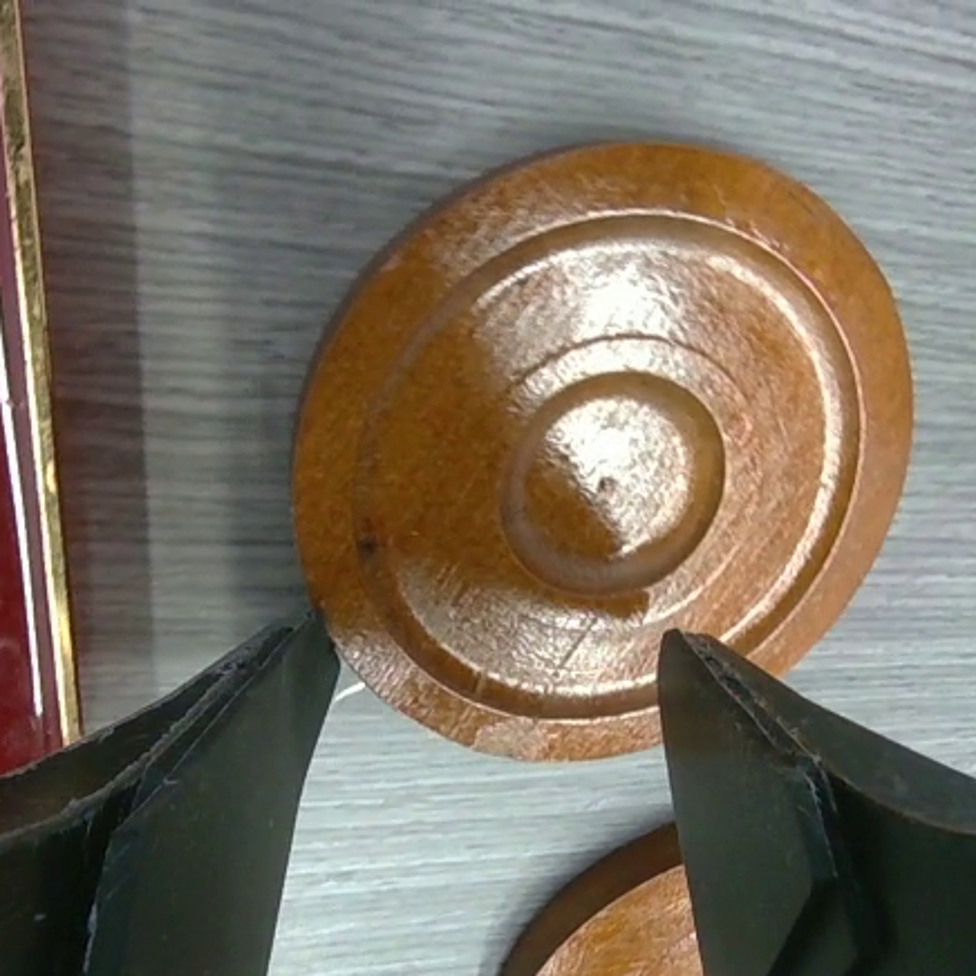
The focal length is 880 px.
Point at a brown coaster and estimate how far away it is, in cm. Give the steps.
Position in the image: (605, 419)
Opposite edges: (316, 602), (885, 284)
Size in pixels = √((885 - 316)² + (602 - 284)²) = 652 px
Actual size ≈ 10.5 cm
Depth = focal length · actual size / size in pixels = 880 · 10.5 / 652 = 14.2 cm
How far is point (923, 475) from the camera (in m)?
0.175
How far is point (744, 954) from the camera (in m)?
0.101
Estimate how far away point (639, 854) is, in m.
0.194
